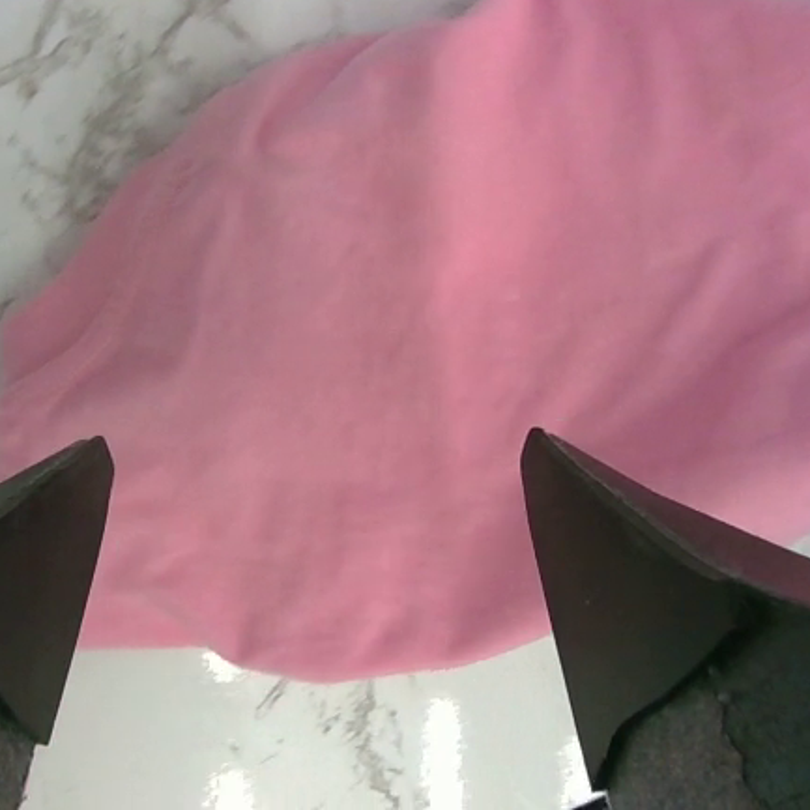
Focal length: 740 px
Looking at the image, how far left or right of the fingertips is the pink cloth at (595, 210)? In inches, please. Reply in plain English. Seen from the wrist camera, the pink cloth at (595, 210) is offset from the fingertips by 3.5 in right.
How far forward is the pink cloth at (595, 210), measured from the fingertips along where the gripper points? In inches, please. Reply in plain English. For the fingertips to be even with the pink cloth at (595, 210), the arm must advance 4.0 in.
